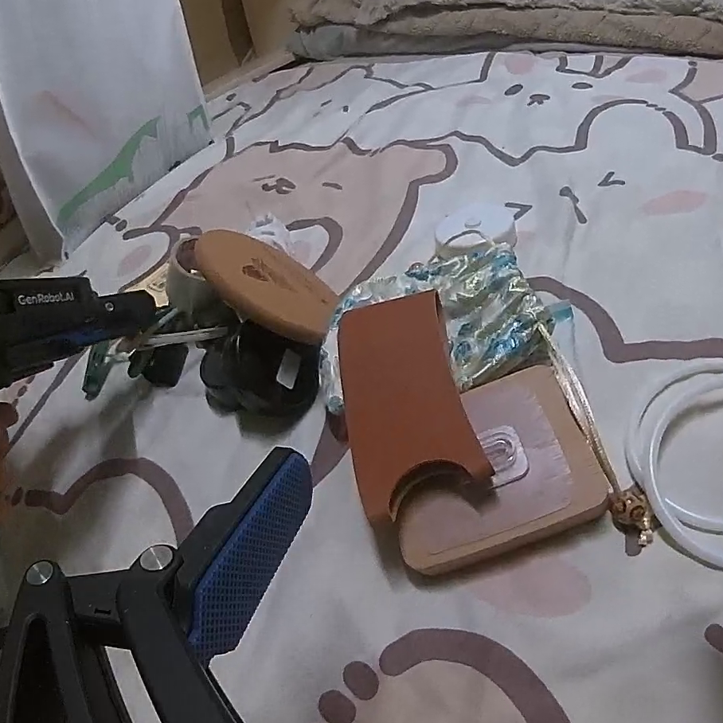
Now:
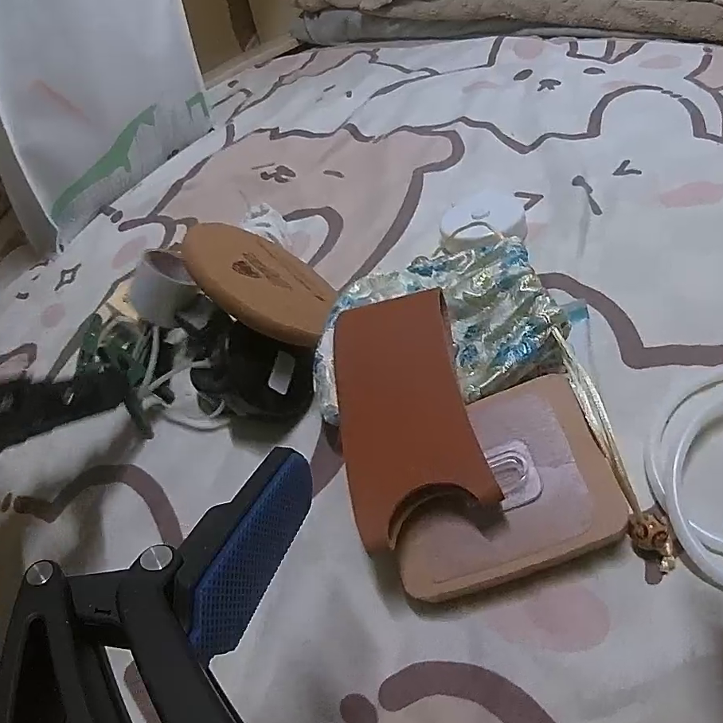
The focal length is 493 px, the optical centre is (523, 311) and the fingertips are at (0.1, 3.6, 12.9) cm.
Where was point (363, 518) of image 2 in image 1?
[367, 494]
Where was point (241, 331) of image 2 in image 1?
[251, 330]
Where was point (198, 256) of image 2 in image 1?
[210, 260]
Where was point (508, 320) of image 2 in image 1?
[498, 318]
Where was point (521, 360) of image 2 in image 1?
[509, 353]
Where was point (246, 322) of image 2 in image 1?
[257, 321]
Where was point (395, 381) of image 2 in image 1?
[395, 372]
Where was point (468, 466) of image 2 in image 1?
[462, 446]
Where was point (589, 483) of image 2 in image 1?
[572, 464]
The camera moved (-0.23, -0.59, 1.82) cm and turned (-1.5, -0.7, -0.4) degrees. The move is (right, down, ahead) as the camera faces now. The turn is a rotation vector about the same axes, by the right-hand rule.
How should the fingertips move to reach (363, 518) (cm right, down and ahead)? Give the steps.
Same point in image 1: (367, 494)
Lens distortion: too large to triangulate
Depth ≈ 13.4 cm
Right of the camera ≈ -4.8 cm
Down from the camera ≈ 6.3 cm
Offset = (right, down, depth) - fingertips = (-4.8, 6.3, 13.4) - (0.1, 3.6, 12.9) = (-4.9, 2.7, 0.5) cm
Would the fingertips close on that exact spot? no
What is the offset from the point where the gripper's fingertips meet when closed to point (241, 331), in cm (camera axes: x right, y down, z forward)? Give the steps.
Same point in image 1: (251, 330)
Lens distortion: too large to triangulate
Depth ≈ 18.7 cm
Right of the camera ≈ -12.1 cm
Down from the camera ≈ 0.9 cm
Offset = (right, down, depth) - fingertips = (-12.1, 0.9, 18.7) - (0.1, 3.6, 12.9) = (-12.2, -2.7, 5.8) cm
Would the fingertips close on that exact spot? no
